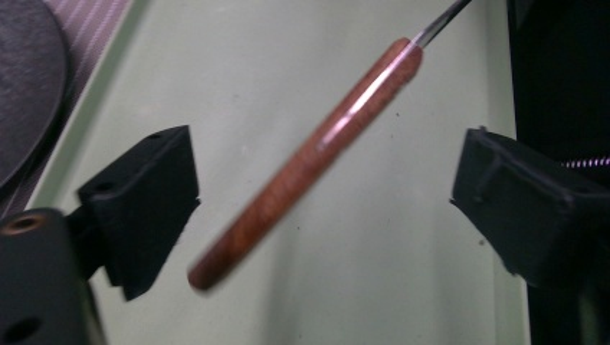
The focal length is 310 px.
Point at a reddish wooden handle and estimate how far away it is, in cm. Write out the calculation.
Position in the image: (393, 71)
Edges: (197, 288), (414, 46)
Size in the image = sqrt((414 - 197)^2 + (288 - 46)^2) = 325 px
True size ≈ 10.2 cm
Distance = focal length * true size / size in the image = 310 * 10.2 / 325 = 9.7 cm
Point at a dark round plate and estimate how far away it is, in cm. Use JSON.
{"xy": [32, 48], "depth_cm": 20.4}
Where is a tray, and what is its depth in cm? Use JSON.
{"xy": [376, 269], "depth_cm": 17.1}
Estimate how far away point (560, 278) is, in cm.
6.6
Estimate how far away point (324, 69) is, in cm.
21.7
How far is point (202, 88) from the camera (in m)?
0.210
